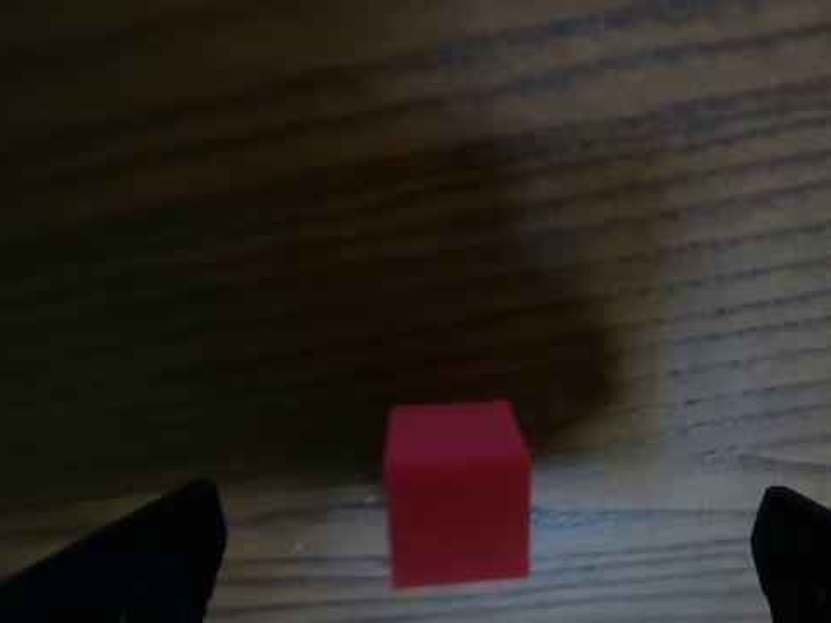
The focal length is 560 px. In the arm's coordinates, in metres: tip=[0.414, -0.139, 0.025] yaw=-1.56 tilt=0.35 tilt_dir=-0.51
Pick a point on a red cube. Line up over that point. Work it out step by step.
Red cube: at (456, 494)
Going straight down, the gripper lands at: (479, 505)
Offset right in the image ≈ -0.004 m
Offset up in the image ≈ 0.003 m
Image right, in the arm's axes = (cos(yaw), sin(yaw)) = (cos(-1.56), sin(-1.56)) = (0.011, -1.000)
Image up, in the arm's axes = (-sin(yaw), cos(yaw)) = (1.000, 0.011)
Move = offset right × image right + offset up × image up = -0.004 × (0.011, -1.000) + 0.003 × (1.000, 0.011) = (0.003, 0.004) m
New position = tip + move = (0.414, -0.139) + (0.003, 0.004) = (0.417, -0.135) m
Distance to move = √(0.003² + 0.004²) = 0.005 m
Lined up to begin with (within 0.02 m)? 0.005 < 0.02, so yes
